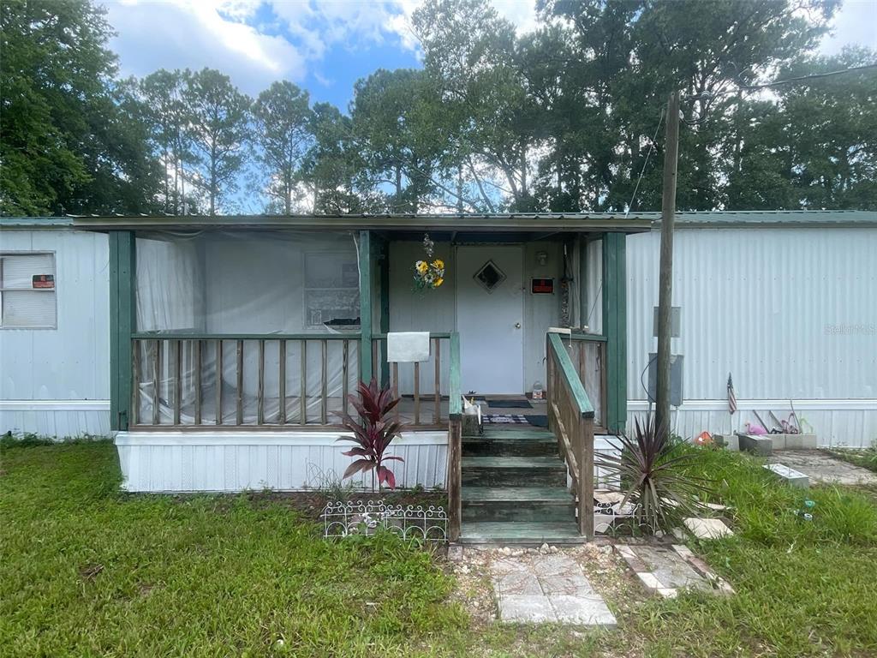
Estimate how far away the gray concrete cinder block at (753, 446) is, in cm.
534.4
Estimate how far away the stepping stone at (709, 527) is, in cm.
352.0
